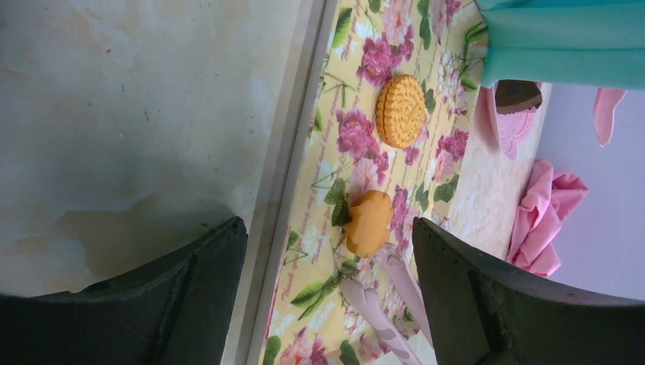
- If the gripper ignored the item closer to the image's top edge, which of the orange leaf-shaped snack at 368,232 or the yellow snack at 399,104 would it pick?
[a] the orange leaf-shaped snack
[b] the yellow snack
- a
- Cropping away the lower part of the picture bit by bit, which of the orange leaf-shaped snack at 368,232 or the yellow snack at 399,104 is the last to remain?
[a] the orange leaf-shaped snack
[b] the yellow snack
- b
